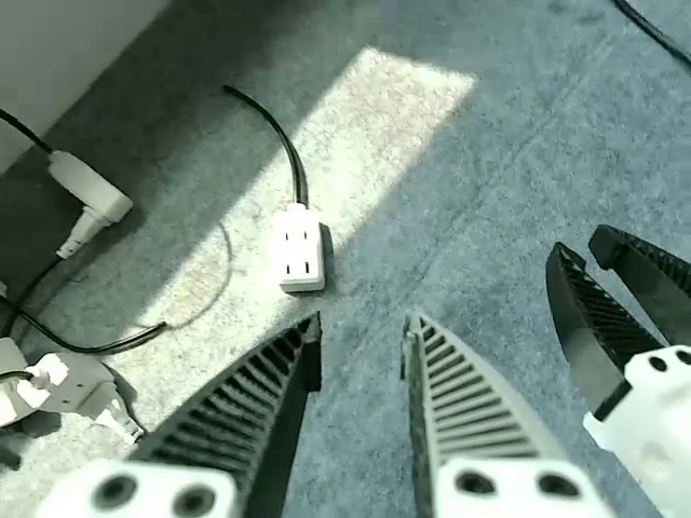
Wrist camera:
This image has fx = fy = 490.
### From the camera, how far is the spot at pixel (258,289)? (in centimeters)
32.1 centimeters

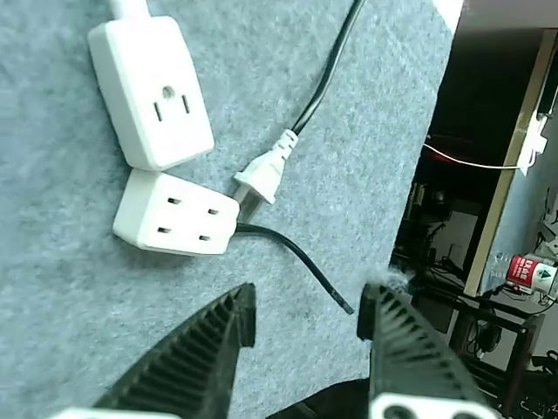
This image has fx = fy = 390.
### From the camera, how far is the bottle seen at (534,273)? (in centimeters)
107.3 centimeters

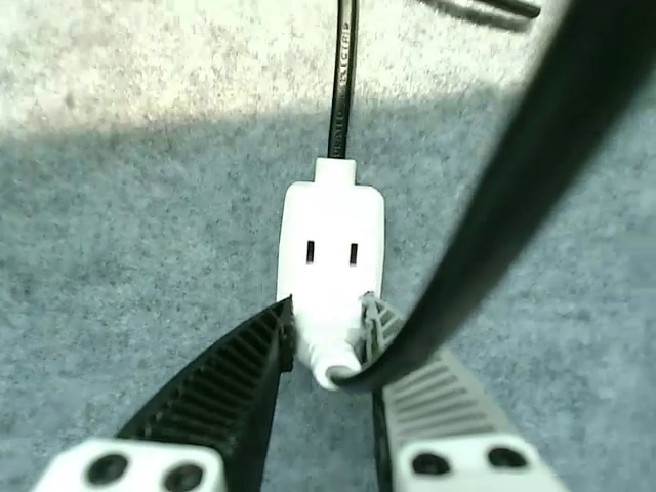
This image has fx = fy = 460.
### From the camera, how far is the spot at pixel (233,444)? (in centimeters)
8.1 centimeters

